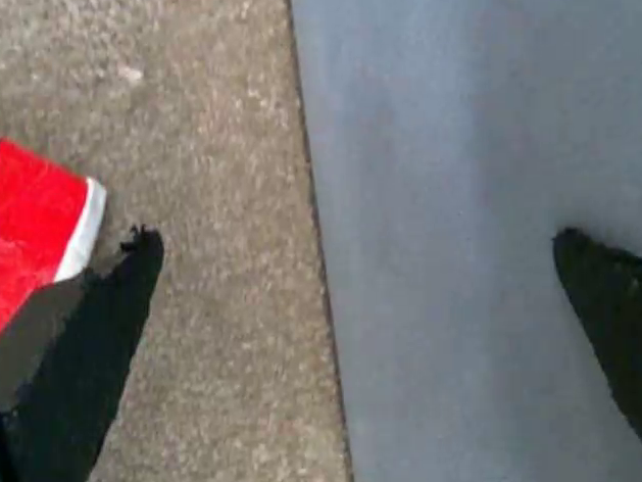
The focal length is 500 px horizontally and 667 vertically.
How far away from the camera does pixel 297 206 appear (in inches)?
8.42

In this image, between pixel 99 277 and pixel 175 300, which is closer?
pixel 99 277

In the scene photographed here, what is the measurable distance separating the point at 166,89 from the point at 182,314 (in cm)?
6.4

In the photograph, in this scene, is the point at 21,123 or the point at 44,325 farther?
the point at 21,123

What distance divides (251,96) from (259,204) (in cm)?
3.4

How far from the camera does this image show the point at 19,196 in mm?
151

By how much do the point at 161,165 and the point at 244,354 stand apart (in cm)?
6.3

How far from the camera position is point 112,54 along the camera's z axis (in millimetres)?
180

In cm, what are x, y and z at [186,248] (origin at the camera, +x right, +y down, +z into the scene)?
(-5.1, 0.2, 18.8)

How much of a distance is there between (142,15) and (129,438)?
0.12 metres

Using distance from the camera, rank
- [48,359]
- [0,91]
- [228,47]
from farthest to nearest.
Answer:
[228,47]
[0,91]
[48,359]

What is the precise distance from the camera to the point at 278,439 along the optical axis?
201mm

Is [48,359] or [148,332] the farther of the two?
[148,332]

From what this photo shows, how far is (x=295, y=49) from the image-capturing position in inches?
8.51

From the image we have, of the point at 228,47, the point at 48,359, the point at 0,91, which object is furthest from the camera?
the point at 228,47

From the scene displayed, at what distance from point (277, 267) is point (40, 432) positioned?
0.13 meters

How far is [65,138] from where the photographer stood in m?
0.17

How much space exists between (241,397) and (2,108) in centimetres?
11.1

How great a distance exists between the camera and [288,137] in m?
0.21

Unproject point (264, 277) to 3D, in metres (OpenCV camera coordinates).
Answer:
(-0.023, 0.011, 0.204)

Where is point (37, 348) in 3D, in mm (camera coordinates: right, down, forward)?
(-47, 13, 83)

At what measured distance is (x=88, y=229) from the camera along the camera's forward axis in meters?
0.17

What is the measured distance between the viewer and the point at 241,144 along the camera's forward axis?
0.20m
